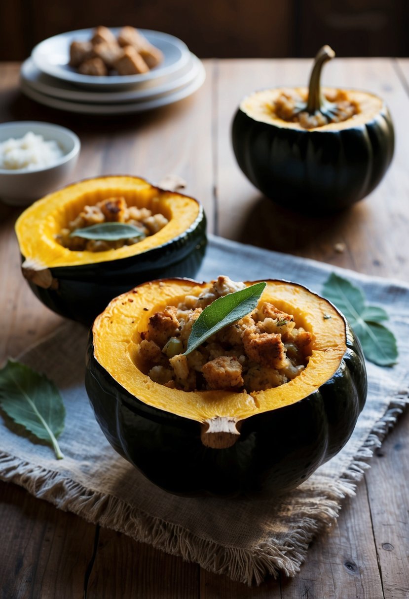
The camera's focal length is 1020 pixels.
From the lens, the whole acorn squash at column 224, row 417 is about 48 centimeters away.
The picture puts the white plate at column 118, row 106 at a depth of 94 centimeters.
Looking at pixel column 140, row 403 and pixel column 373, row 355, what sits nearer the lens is pixel column 140, row 403.
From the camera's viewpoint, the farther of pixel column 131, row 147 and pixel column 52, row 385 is pixel column 131, row 147.
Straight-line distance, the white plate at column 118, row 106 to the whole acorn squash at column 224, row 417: 53 centimeters.
